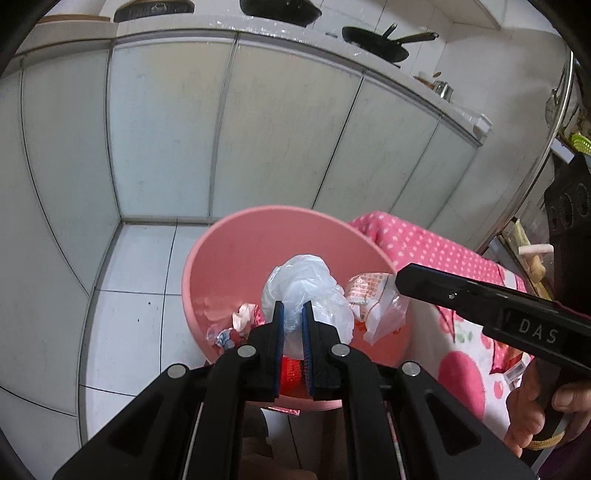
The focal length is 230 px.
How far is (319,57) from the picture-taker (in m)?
0.467

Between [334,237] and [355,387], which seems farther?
[334,237]

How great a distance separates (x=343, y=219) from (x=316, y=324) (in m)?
0.925

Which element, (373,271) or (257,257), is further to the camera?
(257,257)

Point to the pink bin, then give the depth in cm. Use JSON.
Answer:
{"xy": [295, 236], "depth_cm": 29.3}

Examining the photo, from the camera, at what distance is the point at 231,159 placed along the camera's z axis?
2.191 ft

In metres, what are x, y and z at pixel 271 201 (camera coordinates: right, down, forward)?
(-0.084, -0.182, 0.830)

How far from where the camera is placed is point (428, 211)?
105.4cm

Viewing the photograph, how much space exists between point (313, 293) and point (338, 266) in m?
0.182

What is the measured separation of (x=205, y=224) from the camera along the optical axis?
847 mm

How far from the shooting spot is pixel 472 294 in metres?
0.084

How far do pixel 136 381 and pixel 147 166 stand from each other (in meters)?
0.647

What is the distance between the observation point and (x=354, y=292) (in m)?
0.148

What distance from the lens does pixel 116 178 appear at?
579 millimetres

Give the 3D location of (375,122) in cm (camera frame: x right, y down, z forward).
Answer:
(28.0, -43.8, 65.4)

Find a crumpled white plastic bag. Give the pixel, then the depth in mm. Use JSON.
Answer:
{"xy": [304, 284], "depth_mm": 121}

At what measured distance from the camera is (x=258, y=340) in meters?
0.090

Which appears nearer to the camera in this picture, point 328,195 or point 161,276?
point 161,276

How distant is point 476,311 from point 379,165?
0.838m

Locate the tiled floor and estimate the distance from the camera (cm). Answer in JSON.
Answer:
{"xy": [125, 288], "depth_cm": 58.0}
